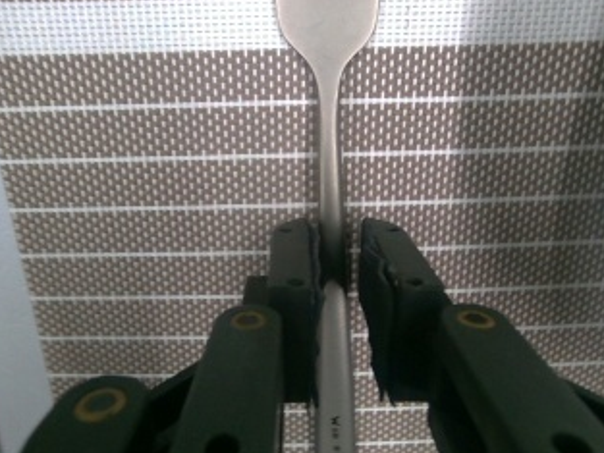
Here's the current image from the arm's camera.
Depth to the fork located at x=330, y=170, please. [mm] Along the camera's viewing axis, the fork located at x=330, y=170 is 106 millimeters out.
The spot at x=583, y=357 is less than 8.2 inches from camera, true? yes
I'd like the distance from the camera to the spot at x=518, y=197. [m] In this image, the depth of the spot at x=518, y=197 is roughly 0.112 meters.
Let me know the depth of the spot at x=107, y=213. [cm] The spot at x=107, y=213 lies at roughly 11.1 centimeters from the camera.
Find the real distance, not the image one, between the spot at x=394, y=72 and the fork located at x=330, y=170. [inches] Straight-line distance, the spot at x=394, y=72 to the fork located at x=330, y=170: 1.1 inches.
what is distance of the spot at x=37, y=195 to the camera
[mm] Looking through the camera, the spot at x=37, y=195 is about 110 millimeters away.
